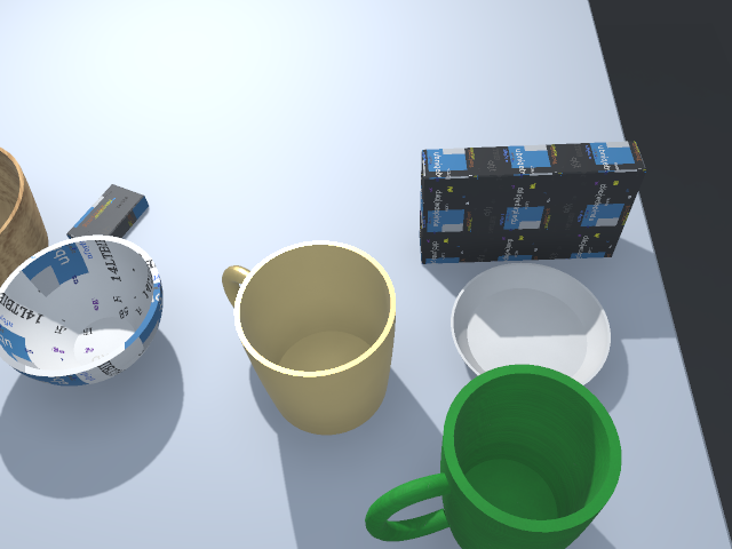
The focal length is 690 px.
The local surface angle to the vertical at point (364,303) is 4 degrees.
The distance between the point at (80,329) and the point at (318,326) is 164 mm.
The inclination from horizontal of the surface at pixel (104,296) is 50 degrees.
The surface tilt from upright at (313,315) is 5 degrees.
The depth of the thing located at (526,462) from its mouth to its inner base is 96 mm.
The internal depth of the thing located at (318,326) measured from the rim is 86 mm.
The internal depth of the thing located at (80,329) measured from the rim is 51 mm.
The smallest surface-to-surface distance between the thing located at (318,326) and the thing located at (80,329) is 38 mm.
